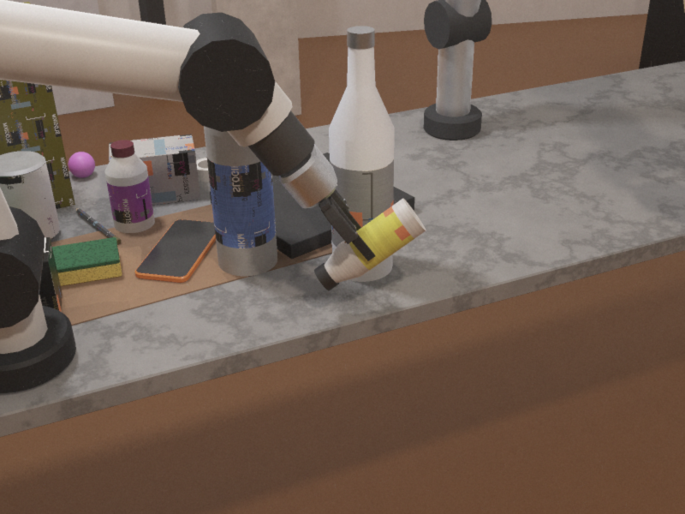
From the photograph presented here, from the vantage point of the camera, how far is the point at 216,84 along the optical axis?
0.799 meters

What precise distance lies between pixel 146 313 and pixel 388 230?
30.3cm

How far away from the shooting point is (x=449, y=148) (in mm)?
1397

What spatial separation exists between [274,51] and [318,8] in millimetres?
1073

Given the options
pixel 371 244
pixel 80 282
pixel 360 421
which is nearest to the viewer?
pixel 371 244

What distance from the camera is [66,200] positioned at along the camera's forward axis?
4.057 ft

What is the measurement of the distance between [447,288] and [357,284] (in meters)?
0.109

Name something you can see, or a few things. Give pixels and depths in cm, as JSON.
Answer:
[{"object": "sponge", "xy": [87, 261], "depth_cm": 105.2}]

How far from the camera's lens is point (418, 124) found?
58.61 inches

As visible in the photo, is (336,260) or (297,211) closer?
(336,260)

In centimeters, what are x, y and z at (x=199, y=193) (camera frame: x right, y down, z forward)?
(-20.8, -9.3, 124.8)

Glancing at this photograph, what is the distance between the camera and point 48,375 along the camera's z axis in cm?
88.6

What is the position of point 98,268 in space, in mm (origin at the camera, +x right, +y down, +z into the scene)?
(-301, 14, 1053)

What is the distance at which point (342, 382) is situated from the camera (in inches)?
73.20

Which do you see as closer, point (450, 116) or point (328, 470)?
point (450, 116)

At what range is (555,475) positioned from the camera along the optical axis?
1.610 m

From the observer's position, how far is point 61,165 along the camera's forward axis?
1210 mm

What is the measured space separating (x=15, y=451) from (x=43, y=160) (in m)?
0.813
